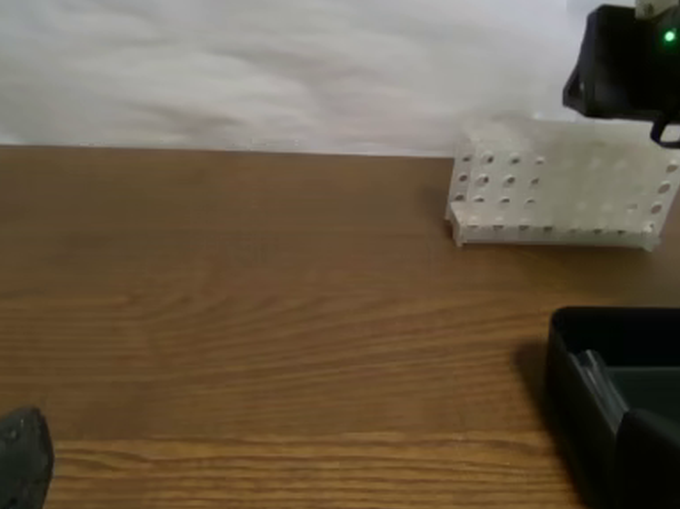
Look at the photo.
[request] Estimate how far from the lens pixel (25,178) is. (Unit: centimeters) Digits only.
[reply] 53.8
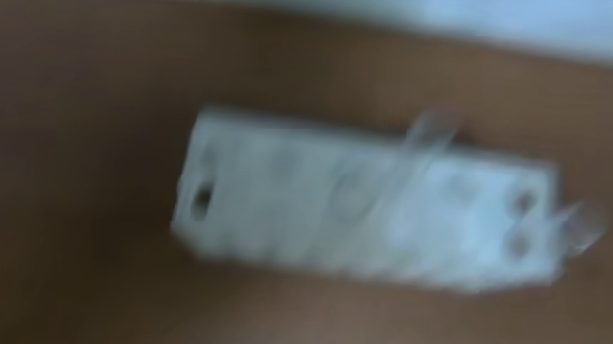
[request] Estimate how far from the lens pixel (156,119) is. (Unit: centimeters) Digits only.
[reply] 31.8
